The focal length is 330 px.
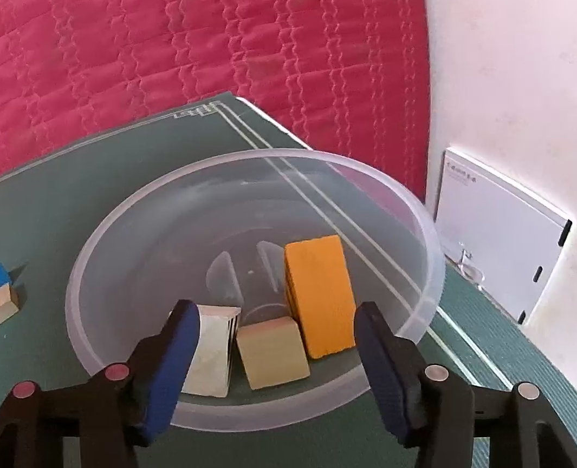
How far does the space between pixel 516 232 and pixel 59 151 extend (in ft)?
3.17

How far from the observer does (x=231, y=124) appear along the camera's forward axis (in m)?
0.44

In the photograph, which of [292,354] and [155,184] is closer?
[292,354]

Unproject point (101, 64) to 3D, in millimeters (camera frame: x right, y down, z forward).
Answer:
(-323, -294, 459)

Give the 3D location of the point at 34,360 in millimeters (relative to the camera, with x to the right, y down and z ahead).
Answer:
(-168, 87, 164)

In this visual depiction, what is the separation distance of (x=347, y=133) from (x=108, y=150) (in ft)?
1.63

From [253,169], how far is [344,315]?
0.16m

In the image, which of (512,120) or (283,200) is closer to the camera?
(283,200)

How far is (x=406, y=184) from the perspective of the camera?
876mm

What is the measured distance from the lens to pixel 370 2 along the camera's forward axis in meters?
0.57

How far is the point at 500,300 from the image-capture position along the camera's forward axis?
0.75 m

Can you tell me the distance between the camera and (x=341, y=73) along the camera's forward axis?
634 millimetres

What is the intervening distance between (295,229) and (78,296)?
157mm

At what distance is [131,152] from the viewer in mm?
413

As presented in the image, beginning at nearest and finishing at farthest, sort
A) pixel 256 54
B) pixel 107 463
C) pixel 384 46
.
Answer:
1. pixel 107 463
2. pixel 256 54
3. pixel 384 46

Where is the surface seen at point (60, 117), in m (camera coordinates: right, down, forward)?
(-0.409, -0.207, 0.472)

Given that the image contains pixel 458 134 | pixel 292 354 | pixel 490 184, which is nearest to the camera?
pixel 292 354

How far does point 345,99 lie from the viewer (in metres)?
0.67

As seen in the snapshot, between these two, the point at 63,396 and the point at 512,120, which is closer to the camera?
the point at 63,396

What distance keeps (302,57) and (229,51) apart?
5.69 inches

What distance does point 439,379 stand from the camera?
0.07m

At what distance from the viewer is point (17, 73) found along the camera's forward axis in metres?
0.39

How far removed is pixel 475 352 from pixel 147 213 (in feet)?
0.79
